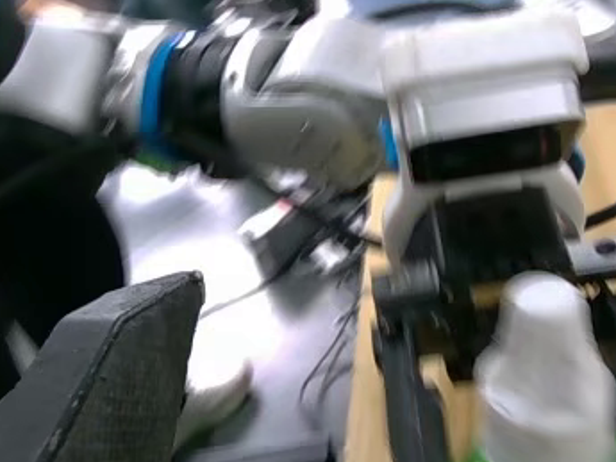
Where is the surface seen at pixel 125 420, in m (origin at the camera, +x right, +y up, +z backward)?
(-0.019, -0.020, -0.077)

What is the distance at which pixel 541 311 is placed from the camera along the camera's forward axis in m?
0.119

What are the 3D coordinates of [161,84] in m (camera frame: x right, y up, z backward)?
(-0.064, 0.065, -0.314)

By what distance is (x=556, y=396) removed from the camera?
0.124 metres

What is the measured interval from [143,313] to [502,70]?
0.110 metres

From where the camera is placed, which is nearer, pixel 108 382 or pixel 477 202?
pixel 108 382

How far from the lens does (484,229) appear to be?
181mm

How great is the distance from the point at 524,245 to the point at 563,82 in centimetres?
4.3

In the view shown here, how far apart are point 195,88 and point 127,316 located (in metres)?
0.237

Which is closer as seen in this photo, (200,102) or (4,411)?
(4,411)

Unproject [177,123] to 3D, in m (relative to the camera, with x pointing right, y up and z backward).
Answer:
(-0.057, 0.048, -0.316)

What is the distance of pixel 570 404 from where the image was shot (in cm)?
12.3

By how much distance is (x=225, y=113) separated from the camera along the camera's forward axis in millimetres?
301

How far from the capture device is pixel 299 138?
11.52 inches

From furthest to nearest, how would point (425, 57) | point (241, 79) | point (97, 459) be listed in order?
point (241, 79) > point (425, 57) > point (97, 459)

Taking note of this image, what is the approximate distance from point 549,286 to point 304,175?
0.201 meters

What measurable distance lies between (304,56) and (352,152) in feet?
0.144

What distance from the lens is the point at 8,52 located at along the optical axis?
309 mm

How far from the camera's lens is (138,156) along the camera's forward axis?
331 millimetres

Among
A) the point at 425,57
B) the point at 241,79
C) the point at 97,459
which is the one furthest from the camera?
the point at 241,79

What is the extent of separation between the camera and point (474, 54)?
0.161 m

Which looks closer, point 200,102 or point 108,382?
point 108,382
